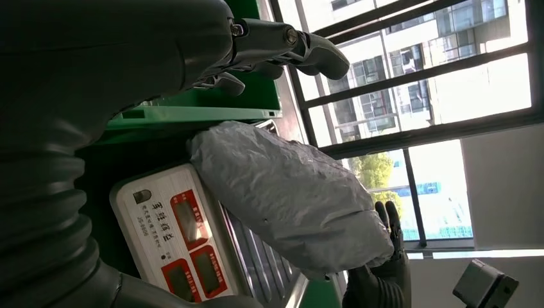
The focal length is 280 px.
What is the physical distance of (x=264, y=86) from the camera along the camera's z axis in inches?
19.08
